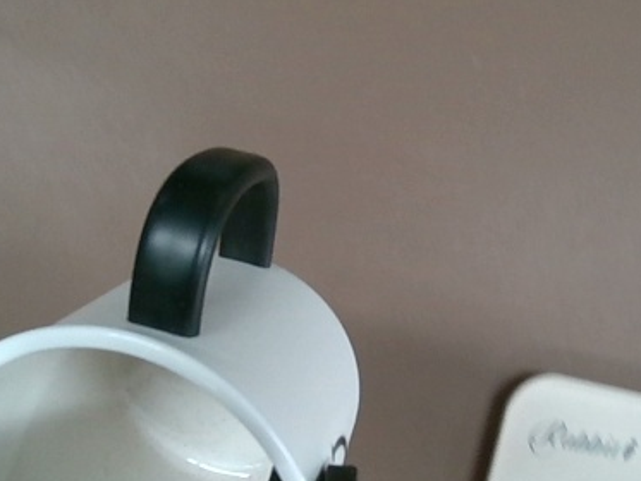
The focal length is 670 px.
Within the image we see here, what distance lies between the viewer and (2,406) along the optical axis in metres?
0.157

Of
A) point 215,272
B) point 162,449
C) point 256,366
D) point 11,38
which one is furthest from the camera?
point 11,38

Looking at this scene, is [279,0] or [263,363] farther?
[279,0]

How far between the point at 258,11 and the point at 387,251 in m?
0.188

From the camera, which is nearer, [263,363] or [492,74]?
[263,363]

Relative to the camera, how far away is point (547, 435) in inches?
19.03

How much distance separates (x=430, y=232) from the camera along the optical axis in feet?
1.568

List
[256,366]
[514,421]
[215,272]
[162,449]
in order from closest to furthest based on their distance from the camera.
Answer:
[256,366], [215,272], [162,449], [514,421]

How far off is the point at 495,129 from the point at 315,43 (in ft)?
0.468

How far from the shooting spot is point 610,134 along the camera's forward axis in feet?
1.610

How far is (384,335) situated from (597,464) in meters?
0.195

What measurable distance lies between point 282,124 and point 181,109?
6.9 cm

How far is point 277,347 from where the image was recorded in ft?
0.520

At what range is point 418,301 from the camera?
477mm

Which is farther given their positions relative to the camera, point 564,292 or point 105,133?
point 564,292

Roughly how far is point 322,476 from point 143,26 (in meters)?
0.384

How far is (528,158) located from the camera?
1.591 ft

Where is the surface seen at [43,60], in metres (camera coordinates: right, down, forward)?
(-0.181, -0.117, 0.452)

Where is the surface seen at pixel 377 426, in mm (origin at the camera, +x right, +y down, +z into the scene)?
(41, 135, 474)

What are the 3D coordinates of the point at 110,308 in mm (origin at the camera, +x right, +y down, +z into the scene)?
(-47, 15, 152)

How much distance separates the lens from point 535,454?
48.3cm

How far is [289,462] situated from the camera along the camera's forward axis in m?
0.133

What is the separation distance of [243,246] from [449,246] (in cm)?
31.2
